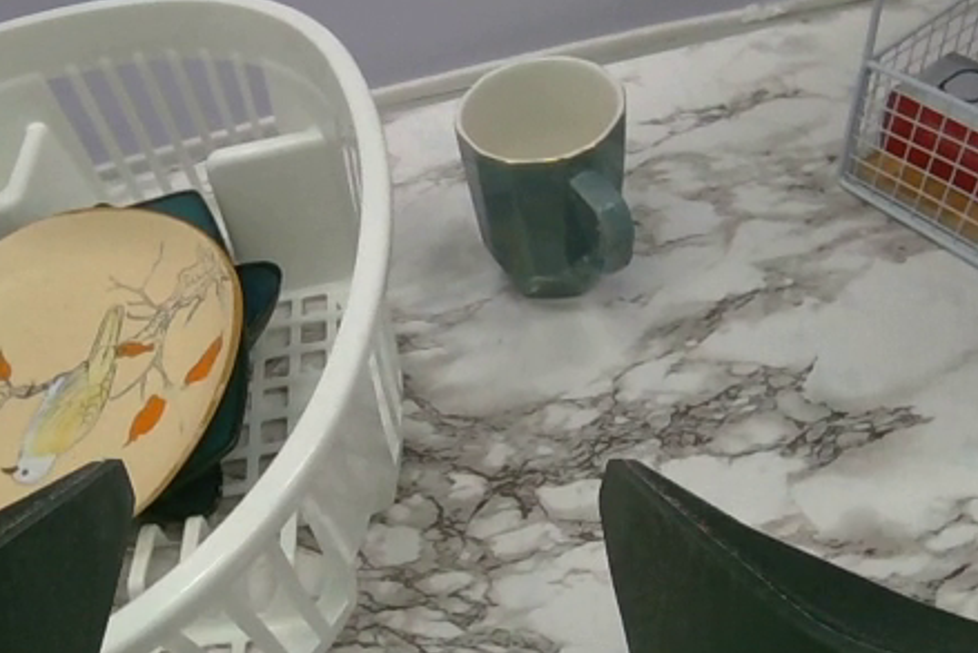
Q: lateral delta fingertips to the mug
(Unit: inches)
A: Right 3.4 inches.
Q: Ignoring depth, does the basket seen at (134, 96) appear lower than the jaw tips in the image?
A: No.
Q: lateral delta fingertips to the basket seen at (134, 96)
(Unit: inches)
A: Left 5.8 inches.
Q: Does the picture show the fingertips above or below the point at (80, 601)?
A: Above.
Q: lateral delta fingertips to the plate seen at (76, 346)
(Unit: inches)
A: Left 6.3 inches.
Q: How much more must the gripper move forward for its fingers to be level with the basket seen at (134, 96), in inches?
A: 15.1 inches.
